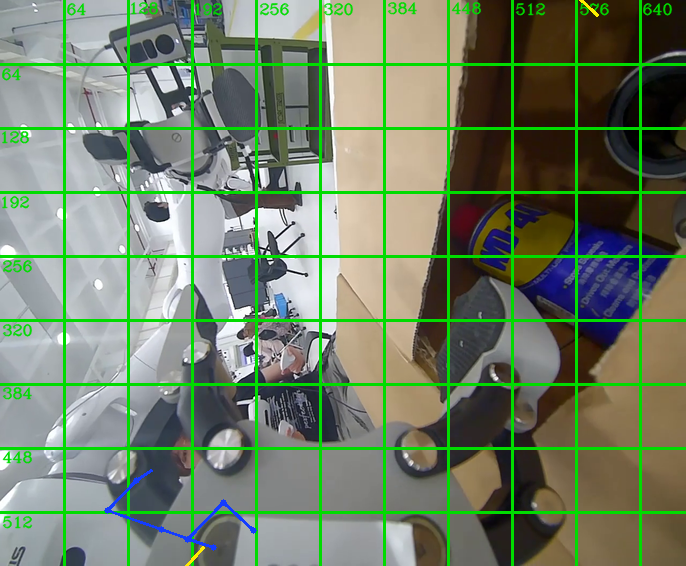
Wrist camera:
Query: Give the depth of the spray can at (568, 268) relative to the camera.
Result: 0.144 metres.
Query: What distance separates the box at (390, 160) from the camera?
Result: 0.127 metres.
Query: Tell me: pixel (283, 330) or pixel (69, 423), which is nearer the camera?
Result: Pixel (69, 423).
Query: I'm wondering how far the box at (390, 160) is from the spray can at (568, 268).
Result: 0.124 metres.
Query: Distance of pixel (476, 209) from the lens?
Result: 0.213 metres.
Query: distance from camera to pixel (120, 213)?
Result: 5.659 metres.
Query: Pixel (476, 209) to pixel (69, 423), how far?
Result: 0.643 metres.
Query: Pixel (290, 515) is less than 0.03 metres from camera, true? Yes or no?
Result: No.
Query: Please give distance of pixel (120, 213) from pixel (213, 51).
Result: 6.190 metres.
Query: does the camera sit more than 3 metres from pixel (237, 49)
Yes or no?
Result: No.
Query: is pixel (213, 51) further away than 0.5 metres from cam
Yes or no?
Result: Yes.
